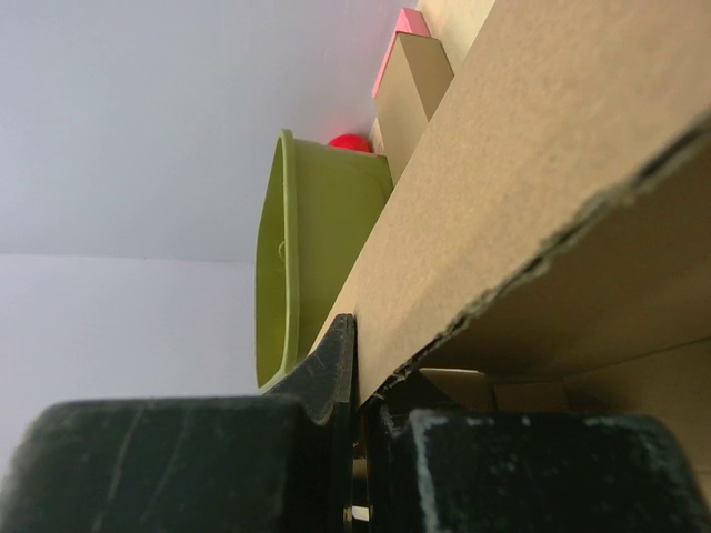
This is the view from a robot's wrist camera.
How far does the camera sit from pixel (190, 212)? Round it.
Around 82 cm.
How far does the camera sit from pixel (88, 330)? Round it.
Around 82 cm.
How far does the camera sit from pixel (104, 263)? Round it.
Around 90 cm.
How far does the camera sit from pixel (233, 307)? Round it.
Around 93 cm.
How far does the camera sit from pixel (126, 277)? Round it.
Around 90 cm.
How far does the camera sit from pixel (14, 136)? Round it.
Around 63 cm.
